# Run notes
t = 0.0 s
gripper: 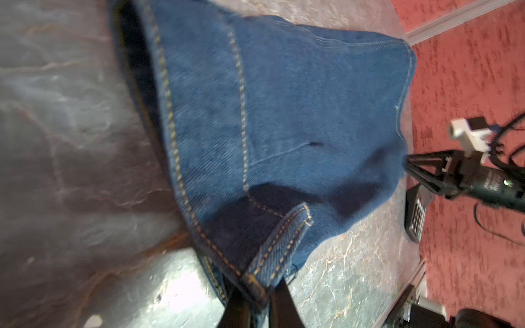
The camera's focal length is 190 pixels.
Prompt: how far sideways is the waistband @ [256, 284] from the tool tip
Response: 0.001 m left.

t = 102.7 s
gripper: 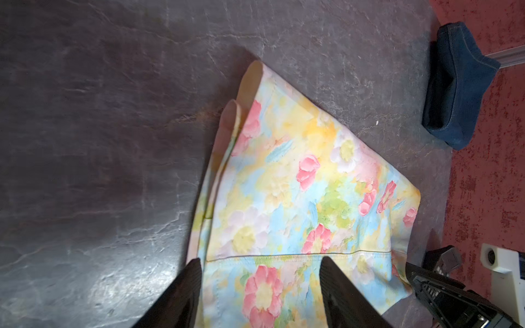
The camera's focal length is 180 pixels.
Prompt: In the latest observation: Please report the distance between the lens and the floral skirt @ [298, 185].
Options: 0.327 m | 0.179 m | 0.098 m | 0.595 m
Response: 0.179 m

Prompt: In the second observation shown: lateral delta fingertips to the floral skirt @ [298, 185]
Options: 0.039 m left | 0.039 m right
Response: 0.039 m right

